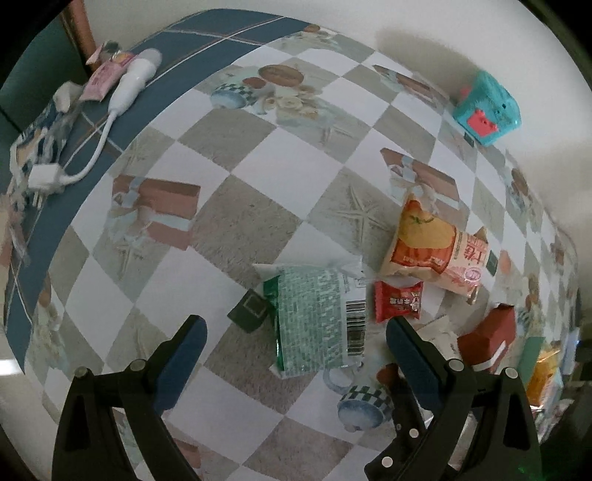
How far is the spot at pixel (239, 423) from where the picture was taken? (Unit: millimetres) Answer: 125 mm
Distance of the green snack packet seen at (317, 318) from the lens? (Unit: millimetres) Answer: 120 mm
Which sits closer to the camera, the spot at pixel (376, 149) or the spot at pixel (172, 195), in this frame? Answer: The spot at pixel (172, 195)
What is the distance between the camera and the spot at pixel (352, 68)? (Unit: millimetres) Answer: 211 mm
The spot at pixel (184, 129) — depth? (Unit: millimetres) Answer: 165 mm
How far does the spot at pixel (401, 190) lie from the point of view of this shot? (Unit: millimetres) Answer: 177 mm
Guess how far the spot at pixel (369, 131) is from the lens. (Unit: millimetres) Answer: 187 mm
